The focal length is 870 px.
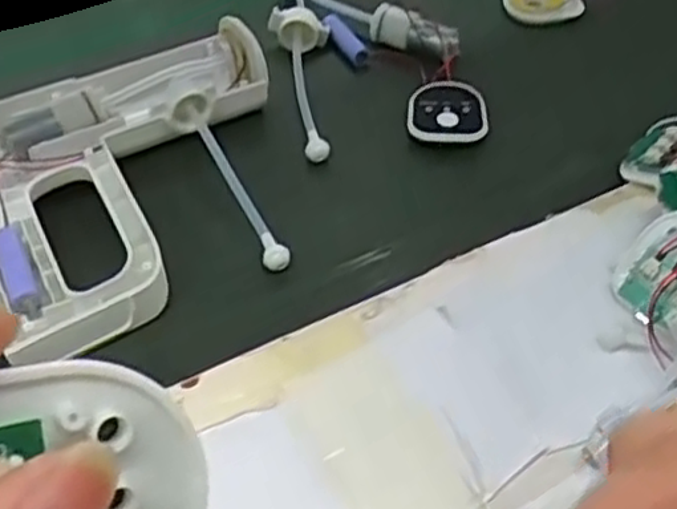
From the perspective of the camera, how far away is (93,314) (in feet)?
1.423

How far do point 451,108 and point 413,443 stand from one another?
0.248 m

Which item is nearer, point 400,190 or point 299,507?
point 299,507

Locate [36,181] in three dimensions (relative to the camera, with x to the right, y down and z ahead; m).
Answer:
(-0.165, -0.040, 0.492)

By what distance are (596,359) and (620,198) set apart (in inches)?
5.06

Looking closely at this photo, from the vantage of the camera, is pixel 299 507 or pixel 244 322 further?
pixel 244 322

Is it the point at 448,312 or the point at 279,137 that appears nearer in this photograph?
the point at 448,312

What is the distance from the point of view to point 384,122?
0.556m

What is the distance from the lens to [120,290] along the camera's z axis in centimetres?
44.2

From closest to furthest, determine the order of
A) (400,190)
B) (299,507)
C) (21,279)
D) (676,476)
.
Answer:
(676,476), (299,507), (21,279), (400,190)

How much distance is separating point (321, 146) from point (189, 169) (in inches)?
3.19

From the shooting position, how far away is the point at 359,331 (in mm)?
420

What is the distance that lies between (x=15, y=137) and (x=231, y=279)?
15.2cm

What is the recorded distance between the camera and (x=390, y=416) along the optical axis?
391 millimetres

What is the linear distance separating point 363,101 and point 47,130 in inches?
7.62

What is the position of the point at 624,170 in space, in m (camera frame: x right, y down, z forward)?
(0.169, -0.050, 0.506)

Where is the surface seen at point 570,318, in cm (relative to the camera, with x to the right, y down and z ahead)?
(11.3, 3.1, 41.8)

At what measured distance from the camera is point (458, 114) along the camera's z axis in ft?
1.798

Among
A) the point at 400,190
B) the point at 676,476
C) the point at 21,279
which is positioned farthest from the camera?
the point at 400,190

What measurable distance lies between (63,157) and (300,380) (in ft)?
0.684

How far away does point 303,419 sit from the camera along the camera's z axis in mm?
390

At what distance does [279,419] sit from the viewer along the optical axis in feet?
1.274

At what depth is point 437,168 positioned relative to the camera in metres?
0.534
